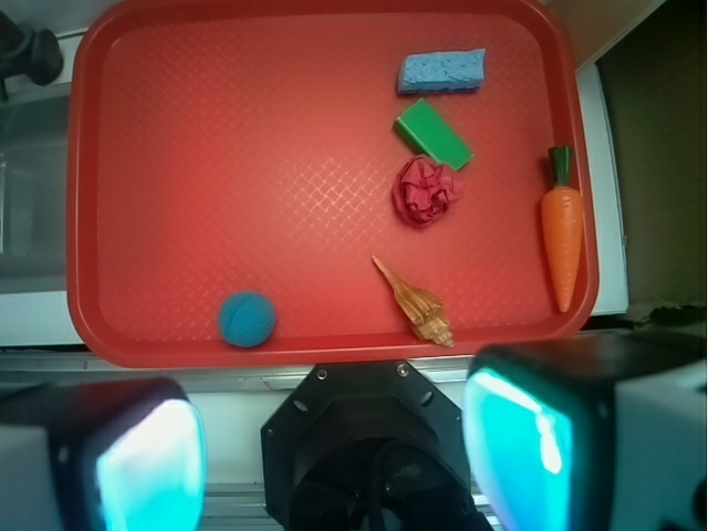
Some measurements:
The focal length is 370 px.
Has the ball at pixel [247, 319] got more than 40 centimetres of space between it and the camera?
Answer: no
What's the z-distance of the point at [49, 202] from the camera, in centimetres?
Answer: 28.8 centimetres
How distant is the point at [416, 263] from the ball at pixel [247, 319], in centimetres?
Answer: 13.4 centimetres
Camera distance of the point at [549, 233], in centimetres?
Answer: 27.8 centimetres
